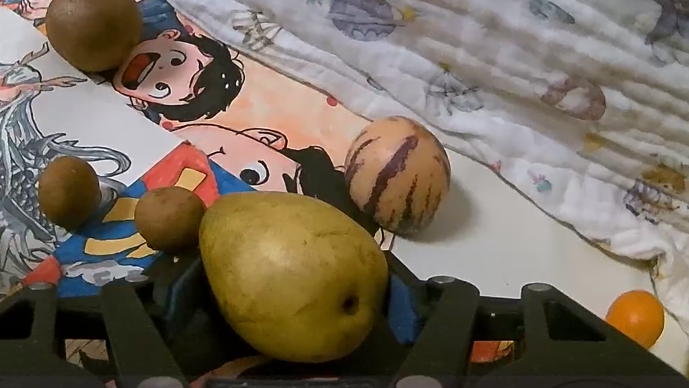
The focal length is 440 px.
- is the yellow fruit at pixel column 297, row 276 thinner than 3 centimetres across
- no
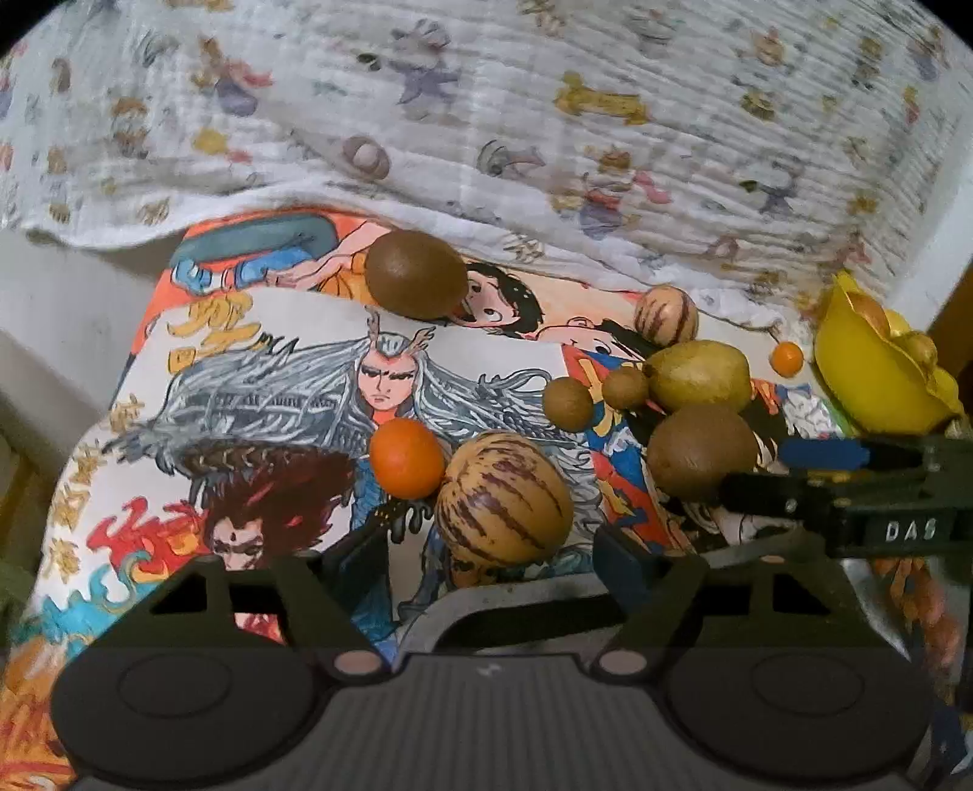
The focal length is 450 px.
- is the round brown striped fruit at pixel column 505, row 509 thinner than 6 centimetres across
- yes
